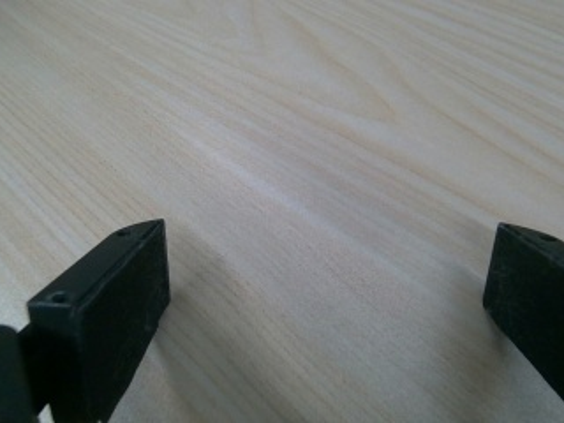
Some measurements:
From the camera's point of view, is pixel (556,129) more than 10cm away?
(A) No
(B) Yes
(B) Yes
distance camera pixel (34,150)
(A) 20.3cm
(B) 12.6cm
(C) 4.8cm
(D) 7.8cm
(B) 12.6cm
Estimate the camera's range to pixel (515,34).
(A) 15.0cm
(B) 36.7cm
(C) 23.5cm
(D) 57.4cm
(A) 15.0cm
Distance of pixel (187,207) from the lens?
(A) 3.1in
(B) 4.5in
(B) 4.5in
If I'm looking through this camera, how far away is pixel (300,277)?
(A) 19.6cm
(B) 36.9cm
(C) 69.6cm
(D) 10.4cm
(D) 10.4cm
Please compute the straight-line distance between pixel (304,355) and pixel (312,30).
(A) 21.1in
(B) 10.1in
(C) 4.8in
(C) 4.8in
